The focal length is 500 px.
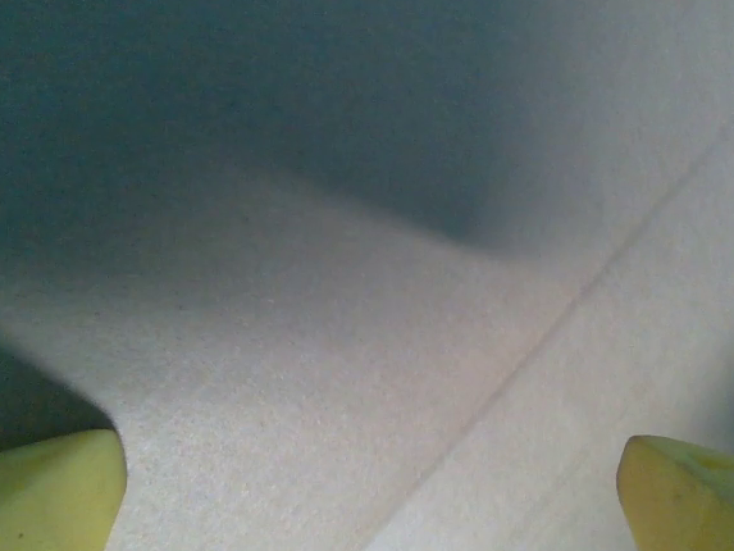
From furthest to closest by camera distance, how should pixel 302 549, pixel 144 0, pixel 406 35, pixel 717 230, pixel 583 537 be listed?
pixel 583 537, pixel 717 230, pixel 302 549, pixel 406 35, pixel 144 0

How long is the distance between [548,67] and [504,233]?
0.127 feet

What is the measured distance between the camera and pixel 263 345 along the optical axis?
0.10 metres

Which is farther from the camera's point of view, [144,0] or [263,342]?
[263,342]

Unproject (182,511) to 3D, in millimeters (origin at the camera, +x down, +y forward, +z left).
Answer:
(51, 105, 39)

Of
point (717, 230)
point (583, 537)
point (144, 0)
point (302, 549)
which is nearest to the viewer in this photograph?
point (144, 0)

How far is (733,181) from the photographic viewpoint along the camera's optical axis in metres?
0.16

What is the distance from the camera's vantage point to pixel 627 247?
0.15 metres

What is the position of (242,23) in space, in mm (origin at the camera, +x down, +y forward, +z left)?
(-41, 81, 20)

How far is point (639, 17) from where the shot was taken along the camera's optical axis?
0.12 metres

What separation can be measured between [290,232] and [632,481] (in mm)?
77

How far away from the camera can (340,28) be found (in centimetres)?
8.8

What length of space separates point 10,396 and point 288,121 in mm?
67

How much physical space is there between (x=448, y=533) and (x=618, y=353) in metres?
0.08

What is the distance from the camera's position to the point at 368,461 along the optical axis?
0.12 m

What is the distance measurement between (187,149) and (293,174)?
0.02m

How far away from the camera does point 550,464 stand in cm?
16.5

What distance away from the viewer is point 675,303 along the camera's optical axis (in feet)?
0.55

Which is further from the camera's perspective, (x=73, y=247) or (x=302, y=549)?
(x=302, y=549)

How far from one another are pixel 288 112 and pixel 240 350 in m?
0.05

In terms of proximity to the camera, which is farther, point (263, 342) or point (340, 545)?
point (340, 545)

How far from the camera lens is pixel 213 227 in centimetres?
8.9

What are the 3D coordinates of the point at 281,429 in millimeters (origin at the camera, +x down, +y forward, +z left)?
(34, 110, 19)
